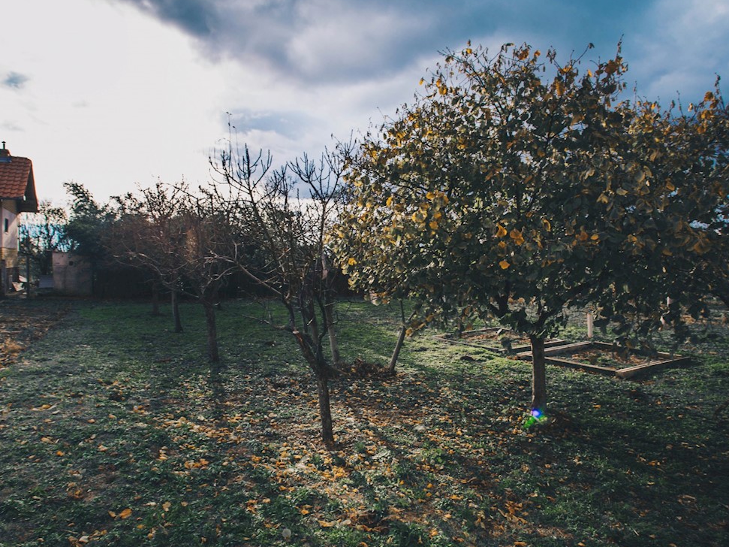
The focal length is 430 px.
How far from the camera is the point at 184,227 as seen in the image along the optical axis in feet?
44.1

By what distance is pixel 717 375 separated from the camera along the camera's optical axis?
919cm

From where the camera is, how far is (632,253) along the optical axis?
4355mm

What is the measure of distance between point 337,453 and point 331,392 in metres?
2.73

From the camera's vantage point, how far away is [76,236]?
24648 mm

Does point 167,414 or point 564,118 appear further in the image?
point 167,414

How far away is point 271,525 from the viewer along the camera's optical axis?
4.06 meters

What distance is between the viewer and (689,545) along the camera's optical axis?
149 inches

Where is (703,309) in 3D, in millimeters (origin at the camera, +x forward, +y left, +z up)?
(4470, -3587, -376)

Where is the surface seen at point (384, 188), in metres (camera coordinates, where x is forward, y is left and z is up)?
(6.25, -0.30, 1.23)

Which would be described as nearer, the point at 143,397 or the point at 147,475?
the point at 147,475

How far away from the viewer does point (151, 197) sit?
13728 mm

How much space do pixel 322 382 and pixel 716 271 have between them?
4.80 metres

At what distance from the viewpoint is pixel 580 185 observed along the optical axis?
4.45 meters

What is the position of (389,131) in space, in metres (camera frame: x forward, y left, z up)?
(6.15, -0.36, 2.03)

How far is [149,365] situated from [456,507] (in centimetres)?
812

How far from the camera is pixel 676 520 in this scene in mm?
4139

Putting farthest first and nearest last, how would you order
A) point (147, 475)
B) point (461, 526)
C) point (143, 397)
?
point (143, 397), point (147, 475), point (461, 526)

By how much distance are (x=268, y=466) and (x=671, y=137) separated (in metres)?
6.27

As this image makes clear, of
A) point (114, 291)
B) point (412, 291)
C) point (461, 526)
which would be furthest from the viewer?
point (114, 291)

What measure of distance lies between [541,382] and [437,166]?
12.3 feet

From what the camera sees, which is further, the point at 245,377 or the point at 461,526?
the point at 245,377

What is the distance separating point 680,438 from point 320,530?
5345 millimetres
